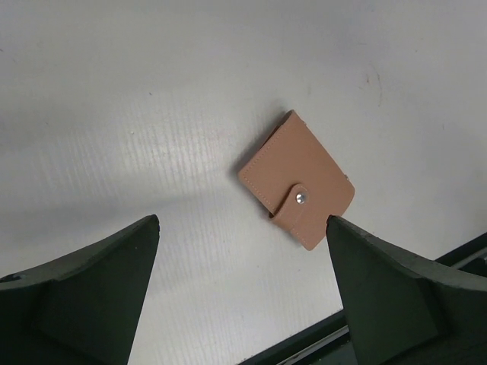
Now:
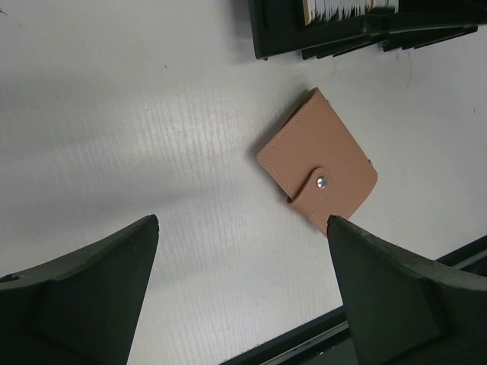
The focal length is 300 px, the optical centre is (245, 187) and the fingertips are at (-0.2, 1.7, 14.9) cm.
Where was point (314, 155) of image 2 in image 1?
[293, 172]
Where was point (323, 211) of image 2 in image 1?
[303, 226]
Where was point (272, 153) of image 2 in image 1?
[253, 171]
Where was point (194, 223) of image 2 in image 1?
[180, 241]
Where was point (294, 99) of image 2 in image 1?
[272, 122]
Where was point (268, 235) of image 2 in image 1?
[251, 250]
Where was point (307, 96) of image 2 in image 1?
[284, 118]
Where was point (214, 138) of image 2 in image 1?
[198, 159]
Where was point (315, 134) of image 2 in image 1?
[292, 152]
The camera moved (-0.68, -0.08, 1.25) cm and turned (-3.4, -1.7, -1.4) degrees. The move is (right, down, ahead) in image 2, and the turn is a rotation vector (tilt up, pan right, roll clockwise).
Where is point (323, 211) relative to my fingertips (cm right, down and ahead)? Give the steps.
Same point in image 1: (303, 226)
Lens distortion: small
Corrected for the turn = (303, 226) rotated by (3.4, 1.7, 1.4) degrees = (311, 210)
Disparity in x = 311 − 323 = -12 px
Pixels from centre = 311 − 245 = 66 px
Depth = (focal length × move right − pixels from centre × move ahead) ÷ disparity = (300 × (-0.68) − 66 × 1.25) ÷ (-12) = (-204 − 82.5) ÷ (-12) = -286.5 ÷ (-12) = 23.9 cm
Right of the camera = (x − centre x) × depth ÷ focal length = (323 − 245) × 23.9 ÷ 300 = 6.2 cm
Down from the camera = (y − centre y) × depth ÷ focal length = (211 − 187) × 23.9 ÷ 300 = 1.9 cm
Offset = (right, down, depth) − fingertips = (6.2, 1.9, 23.9) − (-0.2, 1.7, 14.9) = (6.4, 0.2, 9.0) cm
Between the fingers? no
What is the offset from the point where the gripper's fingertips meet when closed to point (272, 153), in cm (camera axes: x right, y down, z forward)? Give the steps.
Same point in image 1: (253, 171)
Lens distortion: small
Corrected for the turn = (253, 171) rotated by (3.4, 1.7, 1.4) degrees = (263, 153)
Disparity in x = 263 − 272 = -9 px, too small to triangulate
Depth ≈ 21.9 cm
Right of the camera = (x − centre x) × depth ÷ focal length = (272 − 245) × 21.9 ÷ 300 = 2.0 cm
Down from the camera = (y − centre y) × depth ÷ focal length = (153 − 187) × 21.9 ÷ 300 = -2.5 cm
Offset = (right, down, depth) − fingertips = (2.0, -2.5, 21.9) − (-0.2, 1.7, 14.9) = (2.2, -4.2, 7.0) cm
Between the fingers? no
